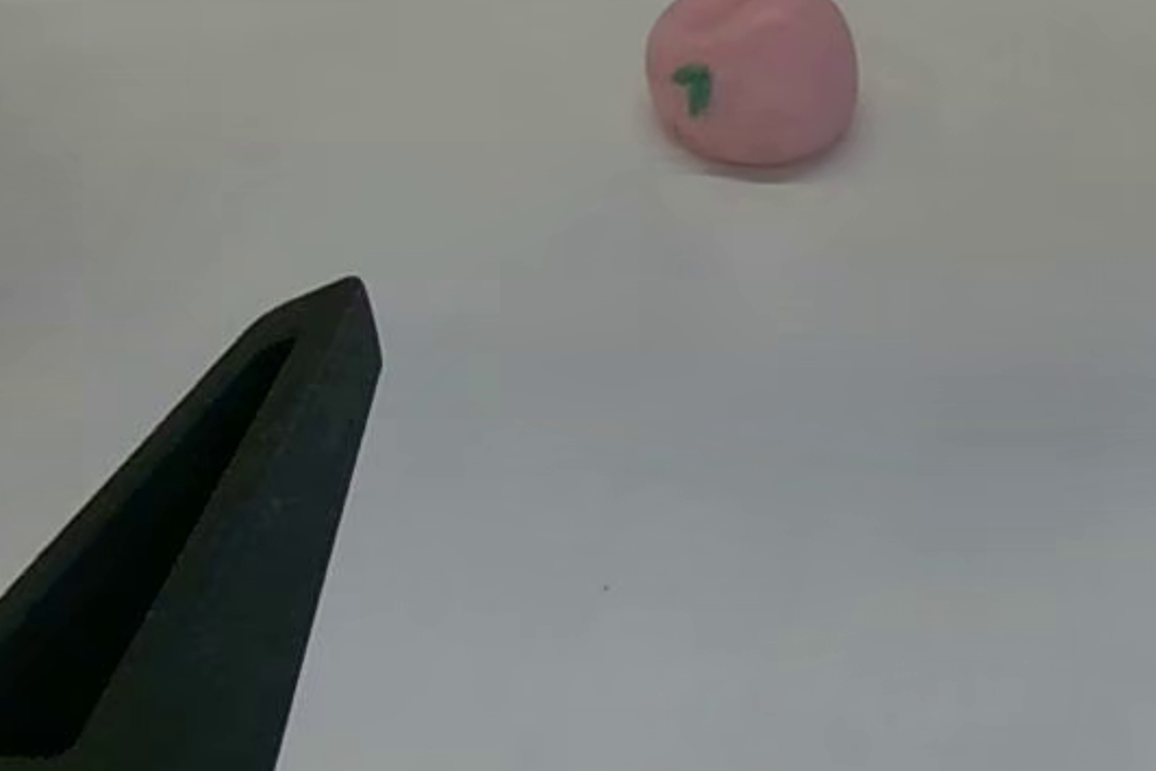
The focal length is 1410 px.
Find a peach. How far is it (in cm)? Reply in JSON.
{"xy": [750, 68], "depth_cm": 40.8}
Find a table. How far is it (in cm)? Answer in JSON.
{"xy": [42, 239], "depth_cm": 39.8}
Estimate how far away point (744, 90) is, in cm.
40.8
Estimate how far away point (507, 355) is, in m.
0.36
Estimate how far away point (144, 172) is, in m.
0.42
